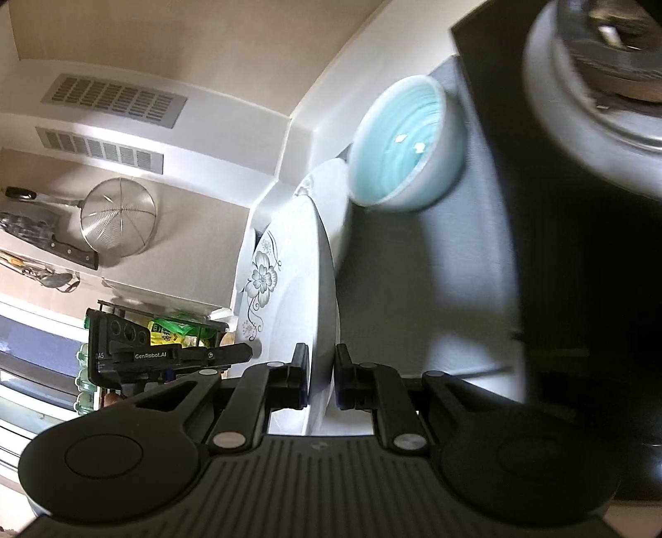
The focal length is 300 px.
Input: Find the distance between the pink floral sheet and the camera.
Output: The camera can't see the pink floral sheet from here.
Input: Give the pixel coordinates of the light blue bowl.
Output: (401,141)
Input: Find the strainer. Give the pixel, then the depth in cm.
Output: (120,215), 47.1 centimetres
